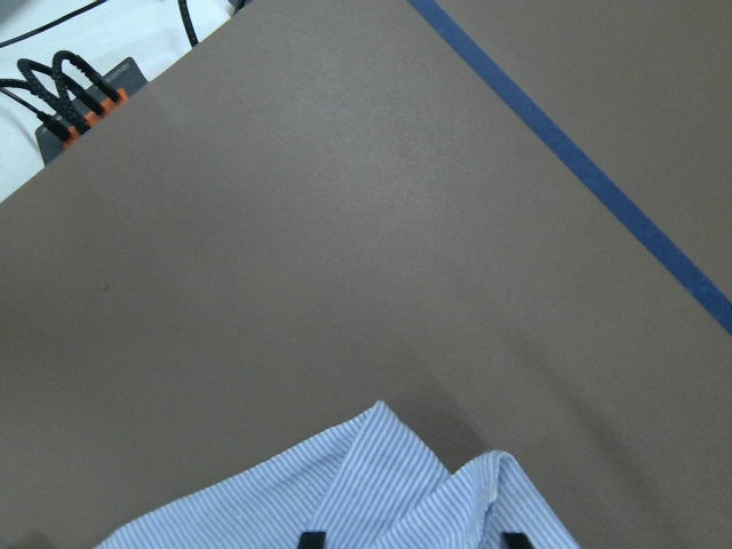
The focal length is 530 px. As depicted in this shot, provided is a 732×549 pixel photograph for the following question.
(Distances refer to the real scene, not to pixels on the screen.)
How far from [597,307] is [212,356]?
0.580 ft

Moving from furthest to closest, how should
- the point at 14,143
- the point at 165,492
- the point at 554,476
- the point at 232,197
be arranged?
the point at 14,143, the point at 232,197, the point at 165,492, the point at 554,476

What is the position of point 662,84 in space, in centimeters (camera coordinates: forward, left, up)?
(24.6, -13.8, 8.8)

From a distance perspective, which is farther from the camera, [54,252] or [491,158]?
[54,252]

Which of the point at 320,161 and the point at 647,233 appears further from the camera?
the point at 320,161

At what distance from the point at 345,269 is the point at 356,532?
0.11 m

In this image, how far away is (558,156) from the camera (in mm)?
247

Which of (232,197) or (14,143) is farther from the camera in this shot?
(14,143)

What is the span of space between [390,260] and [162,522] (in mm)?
156

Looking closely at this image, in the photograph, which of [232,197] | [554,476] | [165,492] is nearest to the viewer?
[554,476]

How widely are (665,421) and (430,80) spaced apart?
18.8 centimetres

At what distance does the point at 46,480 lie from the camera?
25.0 cm

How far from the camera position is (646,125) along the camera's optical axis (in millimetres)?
243

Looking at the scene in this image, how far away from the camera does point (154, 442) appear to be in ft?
0.81

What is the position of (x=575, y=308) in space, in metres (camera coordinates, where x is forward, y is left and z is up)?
(0.230, -0.091, -0.015)

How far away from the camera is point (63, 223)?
0.28 m

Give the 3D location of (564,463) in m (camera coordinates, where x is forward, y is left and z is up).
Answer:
(0.217, -0.081, -0.079)

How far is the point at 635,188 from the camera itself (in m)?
0.24

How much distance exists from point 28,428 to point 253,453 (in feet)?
0.38

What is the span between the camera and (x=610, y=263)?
9.16 inches

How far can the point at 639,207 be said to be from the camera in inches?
9.29

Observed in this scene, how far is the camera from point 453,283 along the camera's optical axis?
0.788 ft

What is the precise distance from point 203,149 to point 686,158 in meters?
0.23
